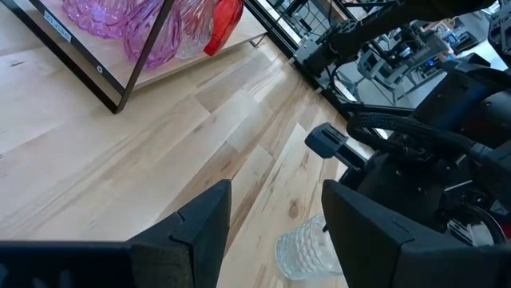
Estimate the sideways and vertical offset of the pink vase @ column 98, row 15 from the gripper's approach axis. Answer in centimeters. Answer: It's 18 centimeters left and 9 centimeters up.
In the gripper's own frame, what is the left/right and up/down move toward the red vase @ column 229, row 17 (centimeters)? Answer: Shift 5 centimeters left and 10 centimeters up.
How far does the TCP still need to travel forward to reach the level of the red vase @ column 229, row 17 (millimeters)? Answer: Still 310 millimeters.
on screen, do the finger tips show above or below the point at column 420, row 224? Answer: The finger tips appear above the point at column 420, row 224 in the photo.
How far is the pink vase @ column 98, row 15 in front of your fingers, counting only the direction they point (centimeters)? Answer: 20 centimeters along the approach axis.
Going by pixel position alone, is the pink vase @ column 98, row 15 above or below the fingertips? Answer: The pink vase @ column 98, row 15 appears above the fingertips in the image.
